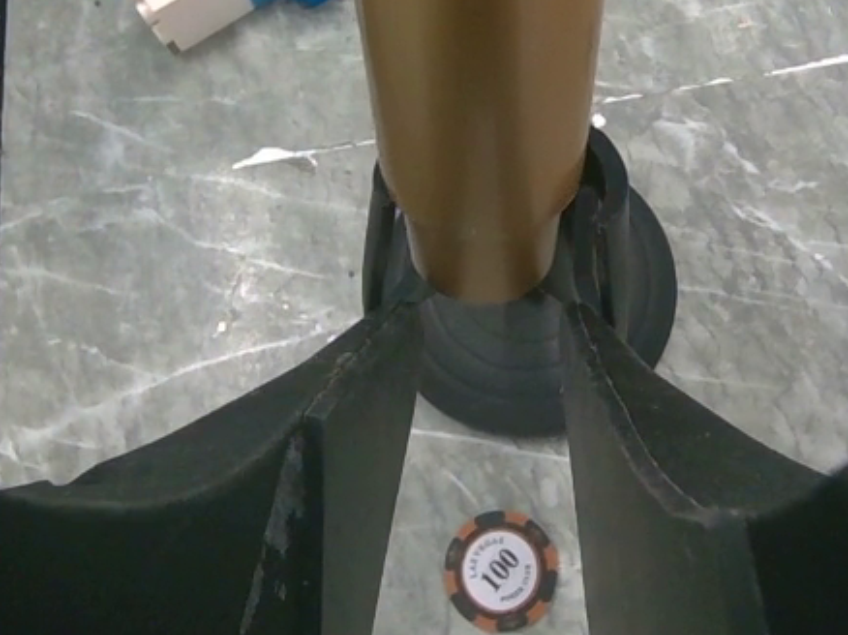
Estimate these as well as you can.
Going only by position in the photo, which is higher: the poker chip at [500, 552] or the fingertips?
the fingertips
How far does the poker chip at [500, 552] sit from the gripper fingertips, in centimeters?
17.8 cm
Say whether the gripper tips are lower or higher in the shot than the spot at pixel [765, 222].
lower
